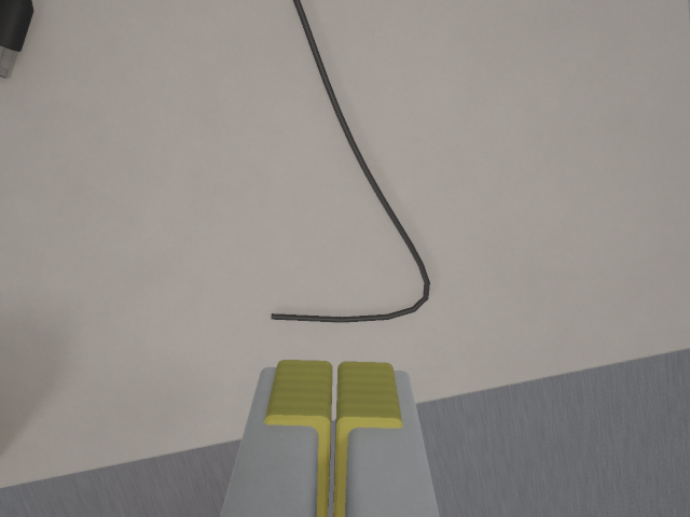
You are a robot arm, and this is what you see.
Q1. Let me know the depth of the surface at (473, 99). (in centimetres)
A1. 33.3 cm

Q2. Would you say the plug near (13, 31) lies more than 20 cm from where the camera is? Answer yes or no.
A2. yes

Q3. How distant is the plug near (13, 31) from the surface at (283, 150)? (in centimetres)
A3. 14.4 cm

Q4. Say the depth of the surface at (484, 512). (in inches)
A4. 45.4 in

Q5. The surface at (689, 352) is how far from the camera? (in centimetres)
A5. 107.9 cm

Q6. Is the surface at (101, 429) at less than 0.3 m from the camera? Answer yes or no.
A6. no

